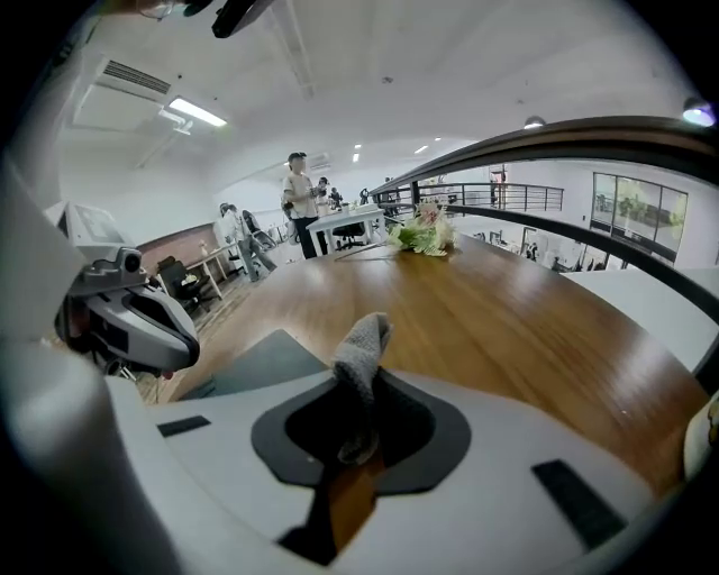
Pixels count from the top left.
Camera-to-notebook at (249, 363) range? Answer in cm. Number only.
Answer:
14.7
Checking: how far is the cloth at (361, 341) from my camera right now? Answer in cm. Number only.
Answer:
10.4
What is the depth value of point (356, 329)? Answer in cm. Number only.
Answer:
11.2
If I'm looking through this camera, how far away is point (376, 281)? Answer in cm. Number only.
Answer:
29.7
